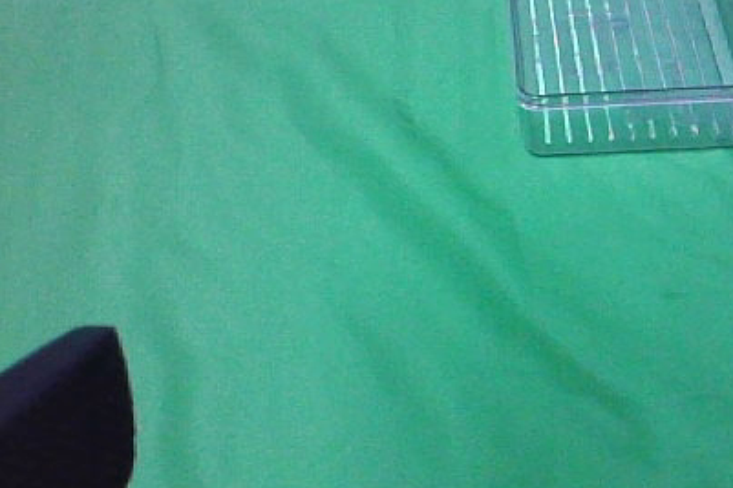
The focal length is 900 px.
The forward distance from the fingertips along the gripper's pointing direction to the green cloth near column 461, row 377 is 22 centimeters.
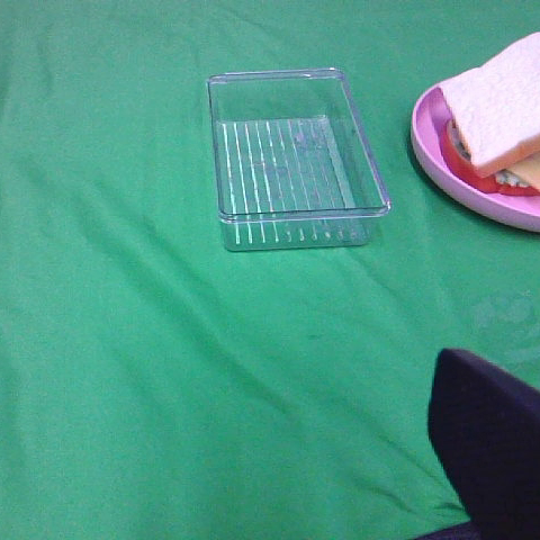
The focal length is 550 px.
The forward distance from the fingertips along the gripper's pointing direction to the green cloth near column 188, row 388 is 22 centimeters.
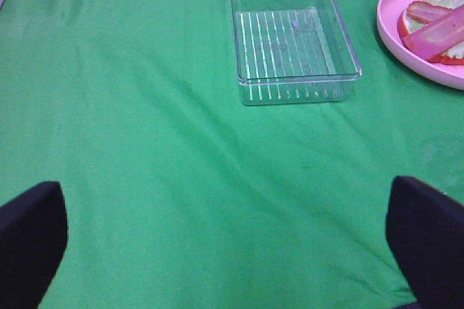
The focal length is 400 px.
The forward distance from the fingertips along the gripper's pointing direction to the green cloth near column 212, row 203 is 22 centimeters.
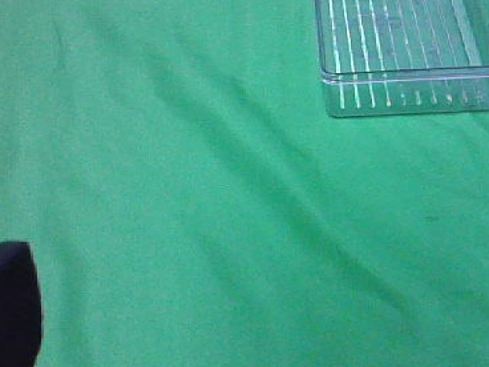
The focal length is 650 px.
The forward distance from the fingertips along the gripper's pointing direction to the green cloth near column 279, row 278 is 22 centimeters.
